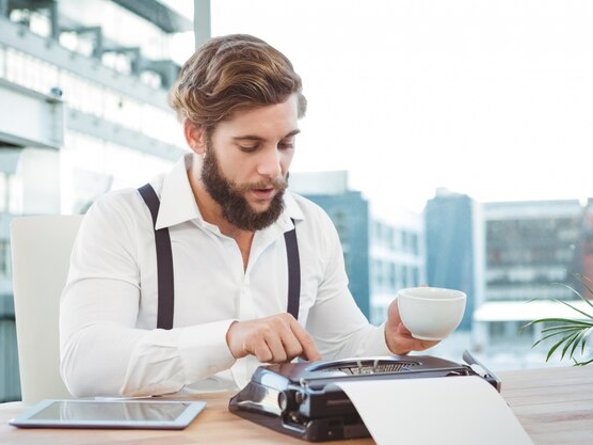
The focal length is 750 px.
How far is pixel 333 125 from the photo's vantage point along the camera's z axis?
12.2 feet

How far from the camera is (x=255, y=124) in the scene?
1.49 meters

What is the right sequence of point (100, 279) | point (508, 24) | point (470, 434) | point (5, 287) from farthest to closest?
point (508, 24) → point (5, 287) → point (100, 279) → point (470, 434)

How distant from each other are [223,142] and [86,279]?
0.40 meters

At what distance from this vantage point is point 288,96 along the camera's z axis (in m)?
1.54

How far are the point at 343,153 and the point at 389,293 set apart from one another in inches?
34.1

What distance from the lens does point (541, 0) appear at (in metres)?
3.81

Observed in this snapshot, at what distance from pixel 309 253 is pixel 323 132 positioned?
205 cm

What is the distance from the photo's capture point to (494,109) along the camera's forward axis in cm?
384

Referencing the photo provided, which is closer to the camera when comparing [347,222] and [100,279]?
[100,279]

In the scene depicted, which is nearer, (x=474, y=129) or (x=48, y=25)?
(x=48, y=25)

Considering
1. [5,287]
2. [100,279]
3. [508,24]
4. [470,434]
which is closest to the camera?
[470,434]

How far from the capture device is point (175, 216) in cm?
154

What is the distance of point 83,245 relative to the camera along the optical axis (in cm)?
144

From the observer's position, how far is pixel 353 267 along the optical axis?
12.9 feet

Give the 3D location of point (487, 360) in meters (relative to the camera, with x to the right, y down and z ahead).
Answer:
(1.04, 0.75, 4.11)

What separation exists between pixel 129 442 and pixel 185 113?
94 centimetres

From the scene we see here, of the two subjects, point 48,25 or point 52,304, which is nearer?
point 52,304

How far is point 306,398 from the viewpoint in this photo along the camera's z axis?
864 millimetres

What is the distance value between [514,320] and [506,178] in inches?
30.6

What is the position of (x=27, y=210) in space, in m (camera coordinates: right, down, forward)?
(-1.15, -0.05, 3.20)

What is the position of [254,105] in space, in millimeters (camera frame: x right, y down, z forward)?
(-84, -234, 1495)

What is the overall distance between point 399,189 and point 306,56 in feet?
2.75
